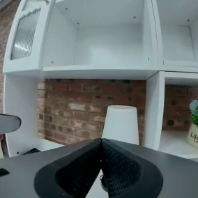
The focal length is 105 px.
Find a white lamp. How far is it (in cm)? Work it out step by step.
Pixel: (120, 122)
Opposite edges: (105, 120), (137, 126)
Size in the image = √((137 − 105)² + (126 − 120)²) = 33 px
Actual size ≈ 12.1 cm
Distance from the camera = focal length × actual size / size in the image = 105 × 12.1 / 33 = 38.5 cm
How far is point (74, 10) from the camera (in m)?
0.440
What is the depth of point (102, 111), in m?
0.620
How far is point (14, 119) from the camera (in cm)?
14.9
